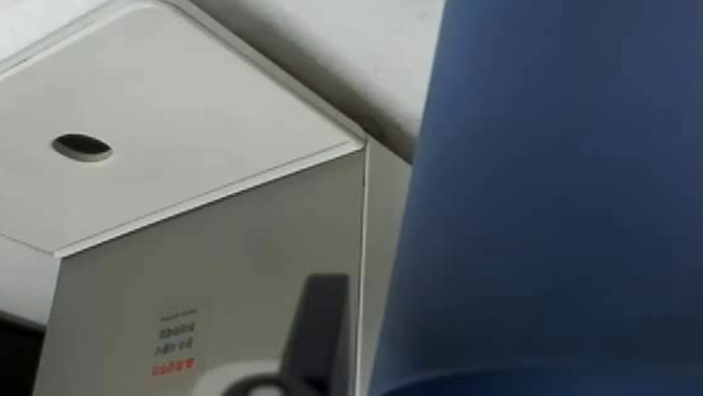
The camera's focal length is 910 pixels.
### the camera and pixel (266,40) less than 20 cm apart?
nope

### Please tell me the depth of pixel (218,95) as seen from the camera. Round it.
31 cm

### What's the 3D distance pixel (371,14) to pixel (235,42)? Round it.
4 cm

### Seen from the camera, which is farther off, pixel (449,152) or pixel (235,42)?
pixel (235,42)

